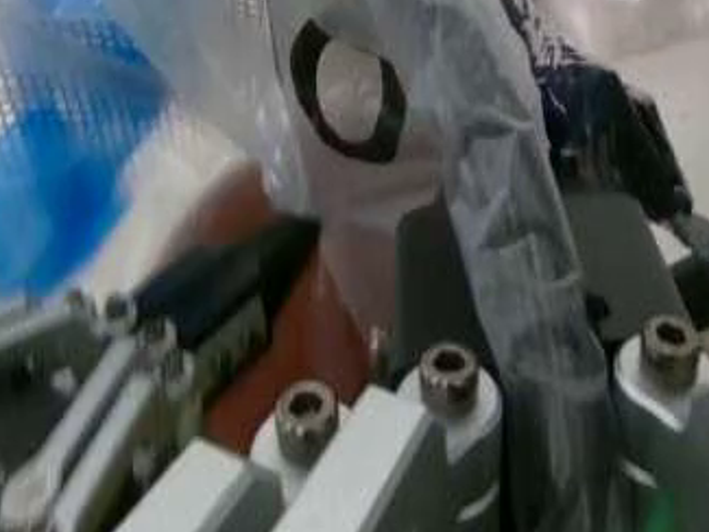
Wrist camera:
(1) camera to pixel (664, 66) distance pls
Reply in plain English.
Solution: The camera sees pixel (664, 66) at a depth of 406 mm.
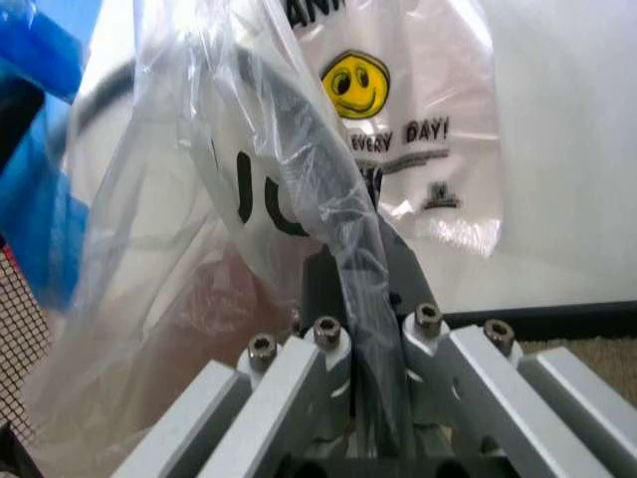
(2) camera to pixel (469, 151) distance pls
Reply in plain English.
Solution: The camera sees pixel (469, 151) at a depth of 342 mm.
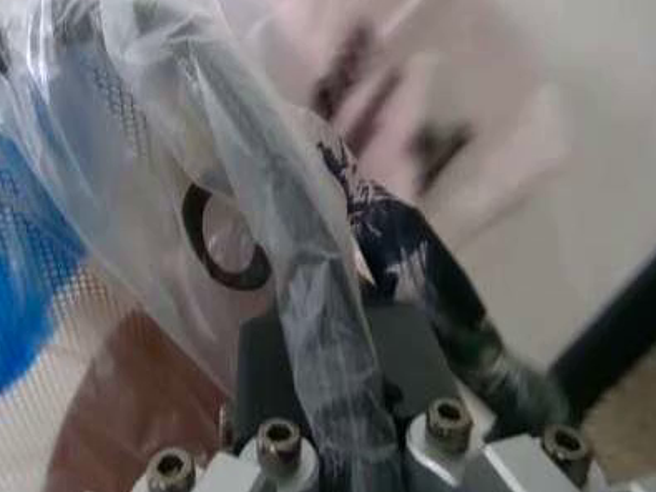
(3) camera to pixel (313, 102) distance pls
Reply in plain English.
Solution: The camera sees pixel (313, 102) at a depth of 334 mm.
